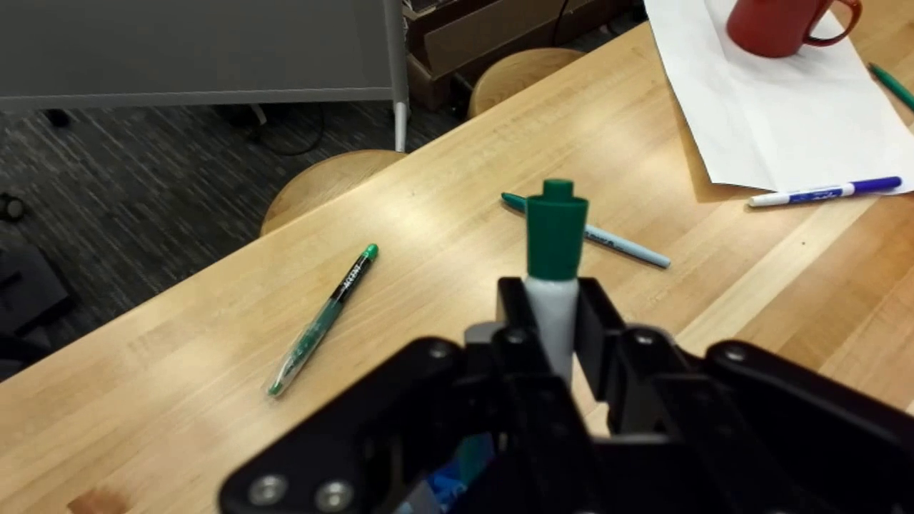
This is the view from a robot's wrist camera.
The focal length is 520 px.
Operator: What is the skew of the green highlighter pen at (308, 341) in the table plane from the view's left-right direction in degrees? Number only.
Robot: 63
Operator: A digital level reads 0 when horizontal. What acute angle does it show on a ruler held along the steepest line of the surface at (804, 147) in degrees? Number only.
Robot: 1
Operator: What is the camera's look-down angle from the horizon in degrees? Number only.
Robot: 60
